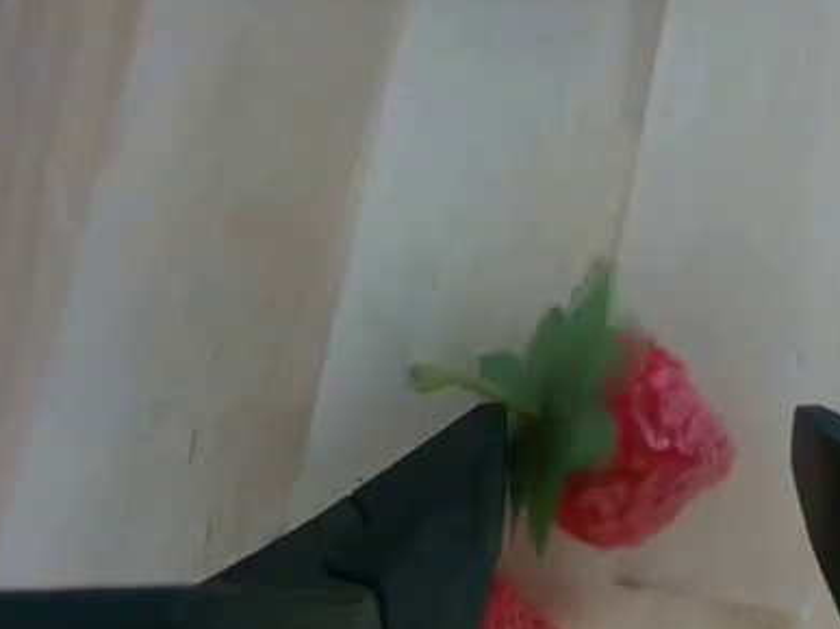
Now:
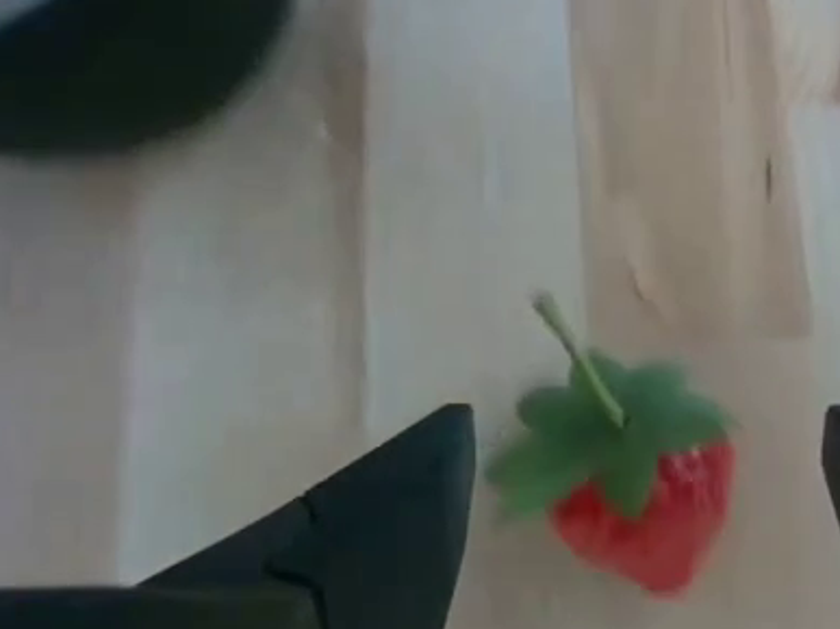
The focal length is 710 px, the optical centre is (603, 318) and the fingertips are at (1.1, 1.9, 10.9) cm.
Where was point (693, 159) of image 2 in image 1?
out of view
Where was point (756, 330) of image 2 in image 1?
out of view
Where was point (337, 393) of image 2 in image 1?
[617, 100]
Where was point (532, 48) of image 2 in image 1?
out of view
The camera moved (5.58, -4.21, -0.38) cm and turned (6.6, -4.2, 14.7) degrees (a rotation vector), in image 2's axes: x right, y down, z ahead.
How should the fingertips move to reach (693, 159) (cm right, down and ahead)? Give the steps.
In image 1: out of view, so can't triangulate
Depth ≈ 14.7 cm
Right of the camera = (x - centre x) · depth / focal length = (693 - 603) · 14.7 / 710 = 1.9 cm
Down from the camera = (y - centre y) · depth / focal length = (159 - 318) · 14.7 / 710 = -3.3 cm
Offset = (right, down, depth) - fingertips = (1.9, -3.3, 14.7) - (1.1, 1.9, 10.9) = (0.8, -5.2, 3.8) cm
Between the fingers? no
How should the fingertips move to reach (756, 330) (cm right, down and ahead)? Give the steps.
In image 1: out of view, so can't triangulate
Depth ≈ 13.9 cm
Right of the camera = (x - centre x) · depth / focal length = (756 - 603) · 13.9 / 710 = 3.0 cm
Down from the camera = (y - centre y) · depth / focal length = (330 - 318) · 13.9 / 710 = 0.2 cm
Offset = (right, down, depth) - fingertips = (3.0, 0.2, 13.9) - (1.1, 1.9, 10.9) = (1.9, -1.7, 3.0) cm
Between the fingers? no
